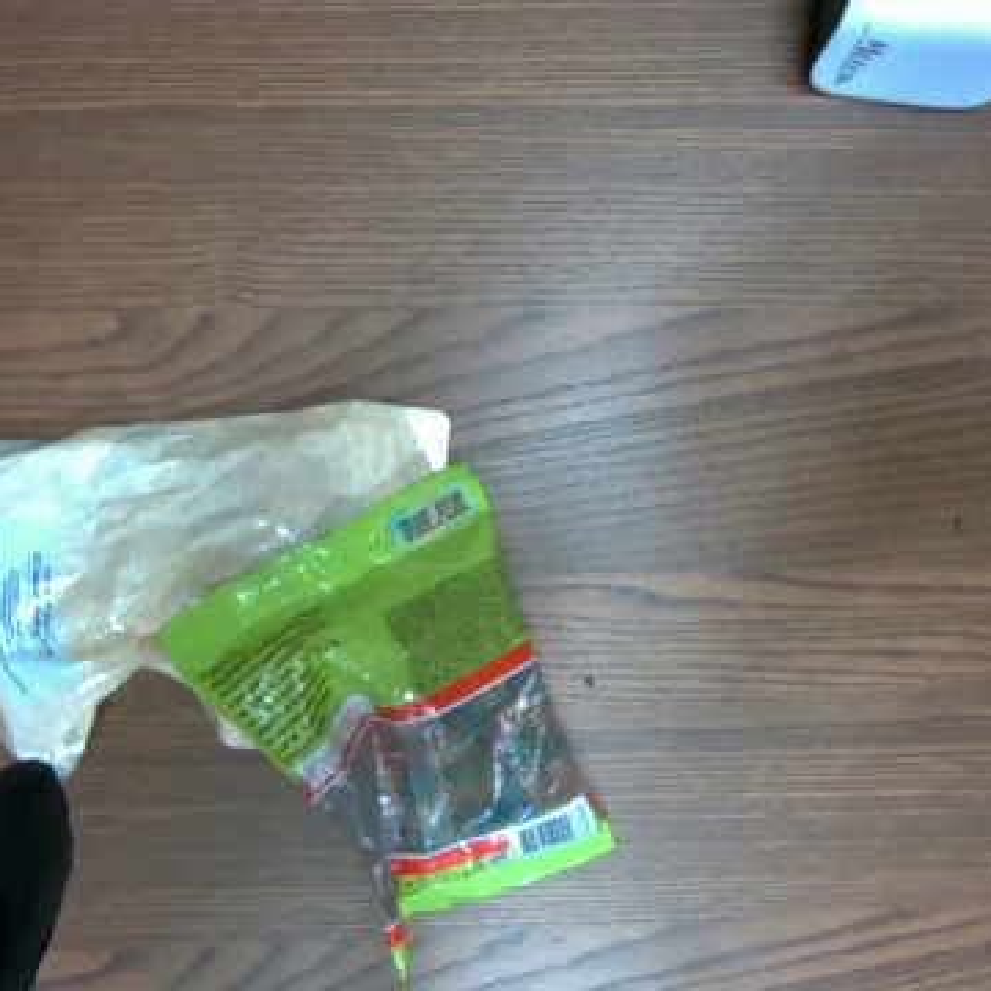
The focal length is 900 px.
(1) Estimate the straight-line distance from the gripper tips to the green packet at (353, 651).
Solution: Close to 0.282 m.
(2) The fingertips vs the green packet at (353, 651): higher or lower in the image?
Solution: The fingertips are lower in the image.
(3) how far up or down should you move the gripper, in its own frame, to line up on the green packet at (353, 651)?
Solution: It's 0.145 m down.
